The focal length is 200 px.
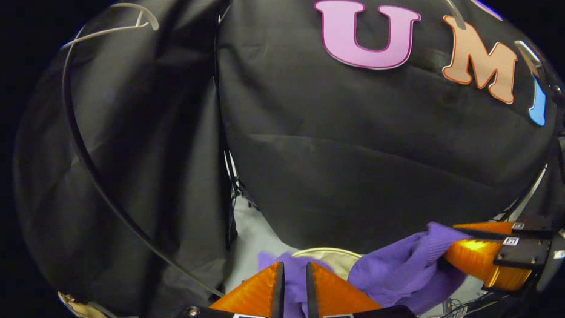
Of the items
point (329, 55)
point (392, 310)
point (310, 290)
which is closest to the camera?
point (392, 310)

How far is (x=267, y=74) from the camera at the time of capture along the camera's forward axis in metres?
0.544

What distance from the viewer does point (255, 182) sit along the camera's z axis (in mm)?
726

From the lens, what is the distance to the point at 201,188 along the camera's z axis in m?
0.624

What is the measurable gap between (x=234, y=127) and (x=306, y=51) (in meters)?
0.365

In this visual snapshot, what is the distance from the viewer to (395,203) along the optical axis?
59.7 cm

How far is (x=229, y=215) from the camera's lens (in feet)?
2.601

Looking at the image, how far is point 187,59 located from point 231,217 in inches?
28.61

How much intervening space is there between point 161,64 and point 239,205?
847mm

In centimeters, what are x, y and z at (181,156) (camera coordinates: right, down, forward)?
(-31.6, -1.6, 54.7)

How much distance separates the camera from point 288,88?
54.2 centimetres

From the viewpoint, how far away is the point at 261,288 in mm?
96

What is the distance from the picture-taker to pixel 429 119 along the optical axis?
17.32 inches

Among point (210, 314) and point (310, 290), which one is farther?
point (310, 290)

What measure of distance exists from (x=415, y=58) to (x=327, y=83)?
284 mm

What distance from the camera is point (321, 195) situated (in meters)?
0.664

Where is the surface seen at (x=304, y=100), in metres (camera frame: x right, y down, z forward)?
(0.063, -0.195, 0.544)

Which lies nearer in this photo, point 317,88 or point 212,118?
point 317,88

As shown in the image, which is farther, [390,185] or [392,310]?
[390,185]

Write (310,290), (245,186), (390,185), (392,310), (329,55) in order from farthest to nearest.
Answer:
(245,186), (390,185), (329,55), (310,290), (392,310)

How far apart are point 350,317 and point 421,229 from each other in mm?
820

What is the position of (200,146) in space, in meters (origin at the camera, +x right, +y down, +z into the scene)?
(-0.272, -0.053, 0.600)

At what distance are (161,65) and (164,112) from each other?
0.155 meters
